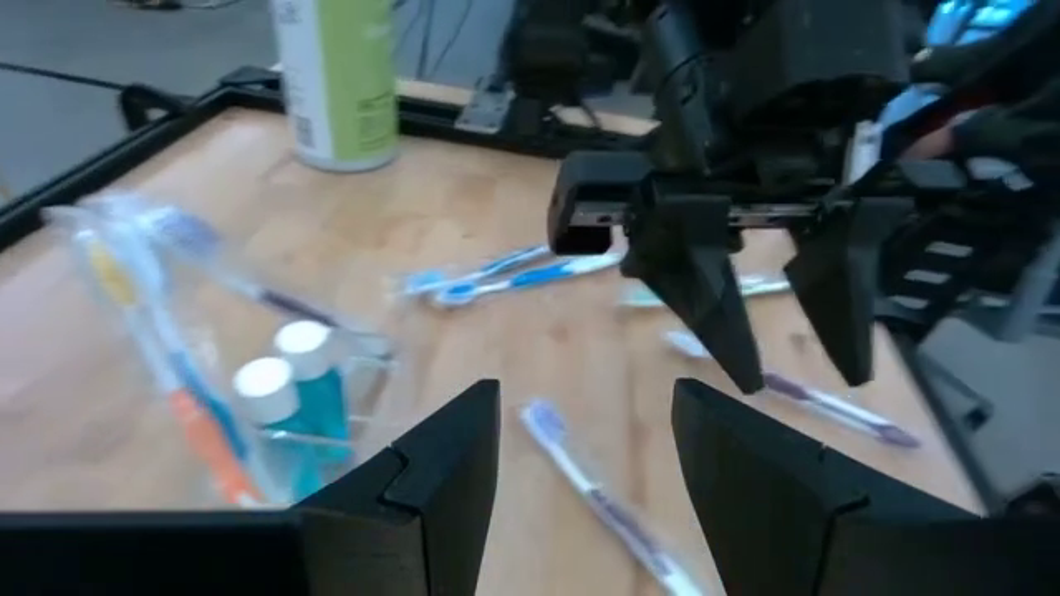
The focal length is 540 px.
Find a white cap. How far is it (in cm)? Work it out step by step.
Location: (262, 386)
Endpoints: (256, 359), (277, 421)
Size in the image = √((277 - 256)² + (421 - 359)²) = 65 px
Actual size ≈ 2.9 cm
Depth = focal length · actual size / size in the image = 540 · 2.9 / 65 = 24.1 cm
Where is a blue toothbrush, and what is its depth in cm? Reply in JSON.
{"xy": [461, 292], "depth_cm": 42.9}
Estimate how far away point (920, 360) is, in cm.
44.8
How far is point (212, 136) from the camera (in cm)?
58.7
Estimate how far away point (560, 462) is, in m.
0.327
